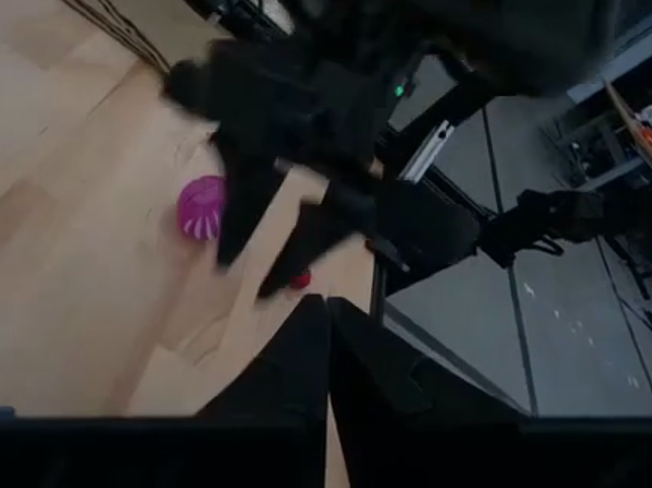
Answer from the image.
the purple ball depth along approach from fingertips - 288 mm.
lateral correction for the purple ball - Left.
